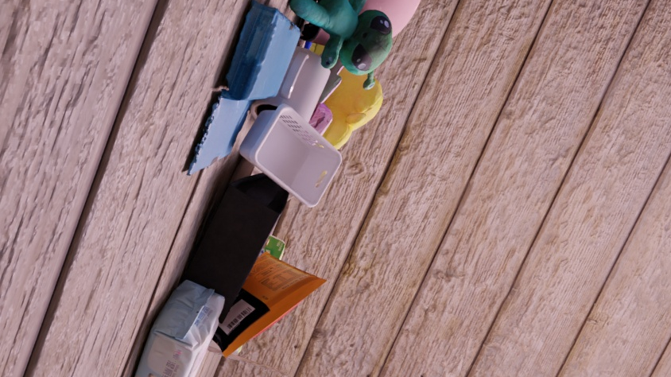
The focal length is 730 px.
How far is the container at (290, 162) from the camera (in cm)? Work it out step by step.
Edge pixels: (253, 123), (330, 183)
True size ~ 12.0 cm
Size in the image = sqrt((330 - 253)**2 + (183 - 123)**2) = 98 px
Distance from the camera = focal length * true size / size in the image = 730 * 12.0 / 98 = 89.4 cm
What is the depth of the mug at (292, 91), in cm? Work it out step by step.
Edge pixels: (253, 114), (320, 56)
True size ~ 11.2 cm
Size in the image = sqrt((320 - 253)**2 + (114 - 56)**2) = 89 px
Distance from the camera = focal length * true size / size in the image = 730 * 11.2 / 89 = 91.9 cm
